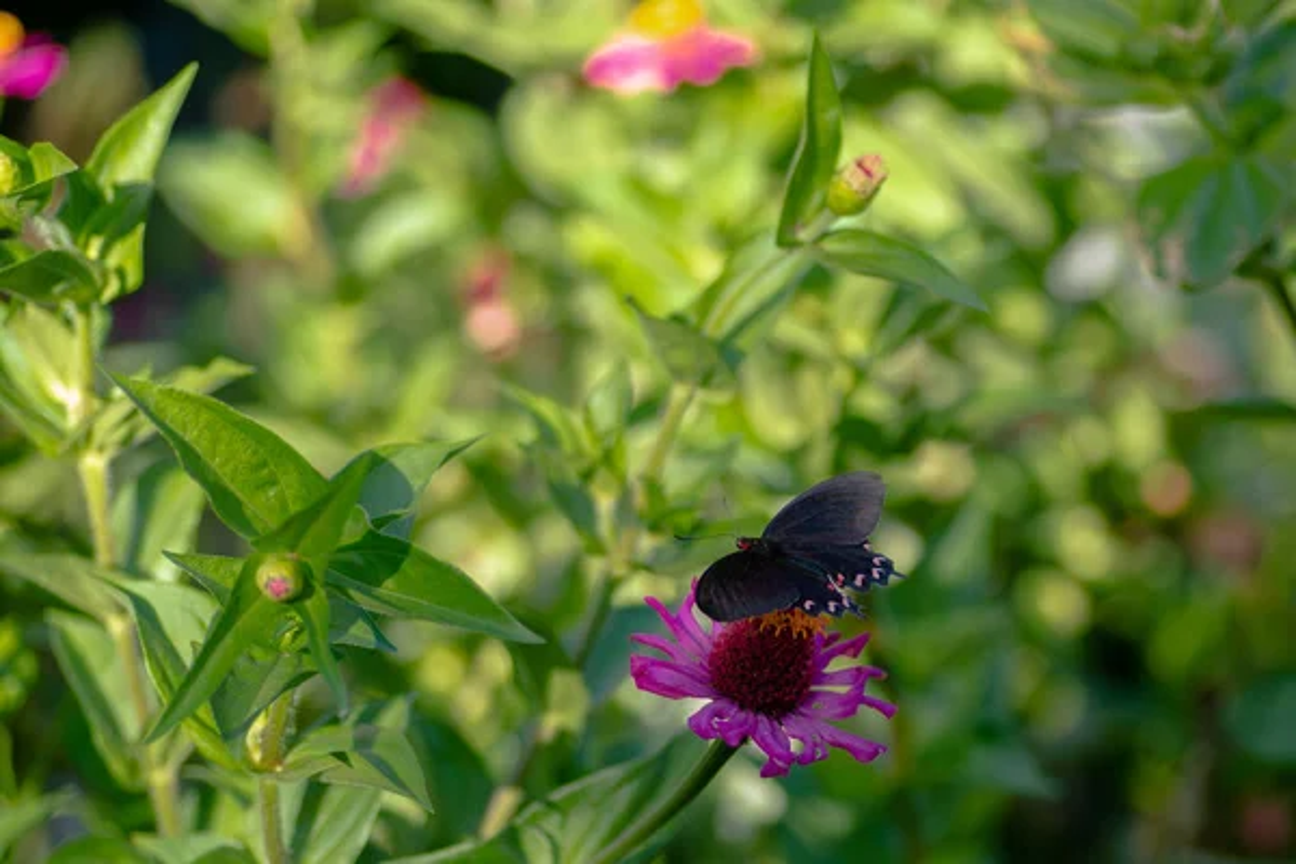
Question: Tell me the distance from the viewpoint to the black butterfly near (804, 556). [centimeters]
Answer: 52.6 centimeters

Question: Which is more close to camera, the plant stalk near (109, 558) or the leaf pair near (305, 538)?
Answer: the leaf pair

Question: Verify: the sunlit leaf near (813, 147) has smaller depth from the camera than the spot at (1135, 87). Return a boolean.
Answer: true

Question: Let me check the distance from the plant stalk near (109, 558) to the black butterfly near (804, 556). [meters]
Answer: 0.197 meters

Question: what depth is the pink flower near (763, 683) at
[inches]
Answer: 21.8 inches

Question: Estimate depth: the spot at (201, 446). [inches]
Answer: 19.7 inches

